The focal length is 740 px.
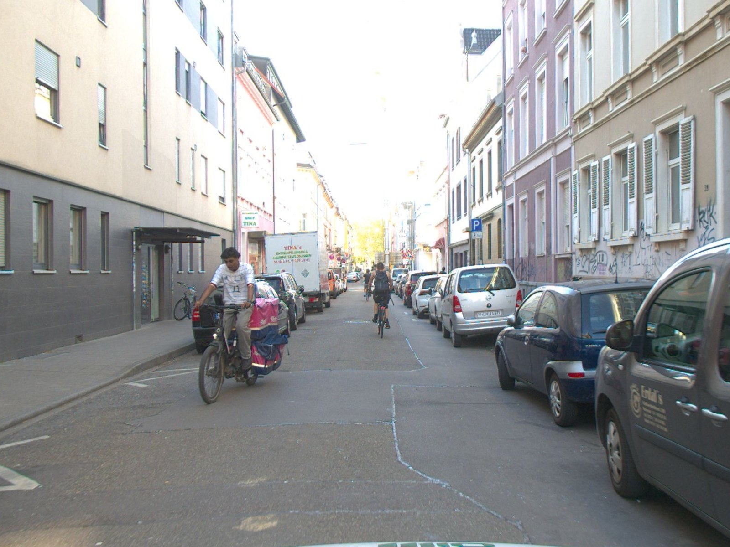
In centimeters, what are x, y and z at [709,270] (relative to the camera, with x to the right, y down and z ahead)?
(189, -2, 396)

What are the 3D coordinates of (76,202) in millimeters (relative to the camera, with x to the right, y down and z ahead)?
(-6191, -1466, 16151)

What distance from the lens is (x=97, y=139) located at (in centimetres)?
1741

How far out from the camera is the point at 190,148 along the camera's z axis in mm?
26367

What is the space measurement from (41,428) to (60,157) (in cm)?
854

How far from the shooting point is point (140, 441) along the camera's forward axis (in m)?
7.10

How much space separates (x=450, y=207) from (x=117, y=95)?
34.2m

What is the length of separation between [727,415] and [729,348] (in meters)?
0.33

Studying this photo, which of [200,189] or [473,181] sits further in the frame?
[473,181]

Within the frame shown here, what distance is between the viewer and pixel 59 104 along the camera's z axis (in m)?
15.4

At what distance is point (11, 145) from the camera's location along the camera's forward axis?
13337mm

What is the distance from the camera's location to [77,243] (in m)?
16.7

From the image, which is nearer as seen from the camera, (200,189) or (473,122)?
(200,189)

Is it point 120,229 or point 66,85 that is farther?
point 120,229

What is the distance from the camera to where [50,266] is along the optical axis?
15.0 meters

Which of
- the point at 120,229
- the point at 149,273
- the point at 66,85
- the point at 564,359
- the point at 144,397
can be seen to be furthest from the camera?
the point at 149,273

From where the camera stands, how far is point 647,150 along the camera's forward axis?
14.1 metres

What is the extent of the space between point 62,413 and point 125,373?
3051mm

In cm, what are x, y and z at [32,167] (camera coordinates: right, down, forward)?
(-623, -191, 1412)

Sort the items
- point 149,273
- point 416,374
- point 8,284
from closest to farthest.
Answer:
point 416,374 < point 8,284 < point 149,273

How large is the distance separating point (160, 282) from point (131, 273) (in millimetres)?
3208

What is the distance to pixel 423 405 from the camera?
867 cm

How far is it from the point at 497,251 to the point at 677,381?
28134mm
